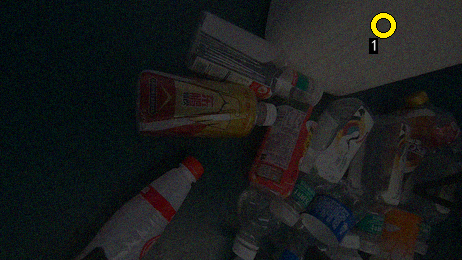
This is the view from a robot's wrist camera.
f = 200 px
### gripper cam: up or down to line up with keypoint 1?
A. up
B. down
A

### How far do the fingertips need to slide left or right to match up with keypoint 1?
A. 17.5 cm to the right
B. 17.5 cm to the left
A

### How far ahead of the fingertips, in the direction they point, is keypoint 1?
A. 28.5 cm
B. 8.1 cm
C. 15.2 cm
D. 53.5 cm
C

